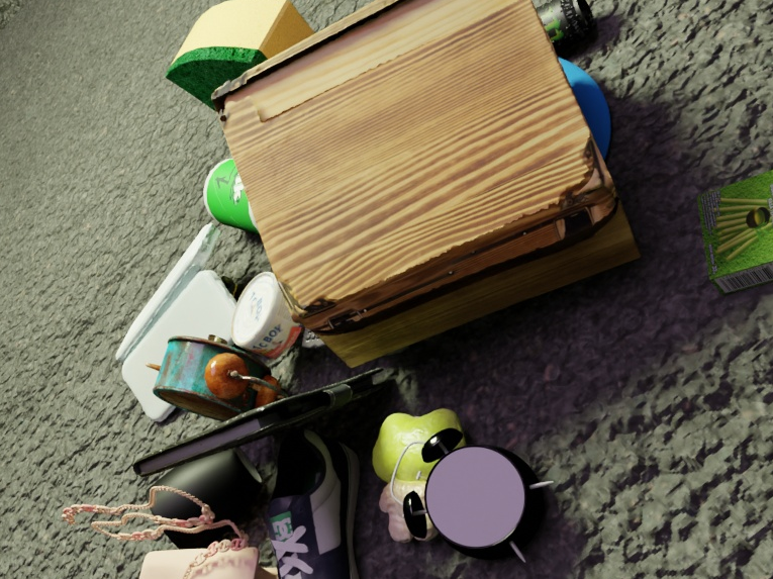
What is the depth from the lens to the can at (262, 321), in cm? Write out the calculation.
Edge pixels: (269, 271), (269, 360)
Real span across the view ≈ 9.3 cm
Span in the image = 360 − 271 = 89 px
Focal length ≈ 930 px
Depth = focal length × real span ÷ span in the image = 930 × 9.3 ÷ 89 = 97.2 cm
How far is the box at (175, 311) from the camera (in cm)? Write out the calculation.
Edge pixels: (215, 223), (155, 421)
Real span across the view ≈ 25.0 cm
Span in the image = √((215 − 155)² + (421 − 223)²) = 207 px
Depth = focal length × real span ÷ span in the image = 930 × 25.0 ÷ 207 = 112.3 cm
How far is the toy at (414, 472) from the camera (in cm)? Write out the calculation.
Edge pixels: (441, 408), (398, 542)
Real span across the view ≈ 12.0 cm
Span in the image = √((441 − 398)² + (542 − 408)²) = 141 px
Depth = focal length × real span ÷ span in the image = 930 × 12.0 ÷ 141 = 79.1 cm
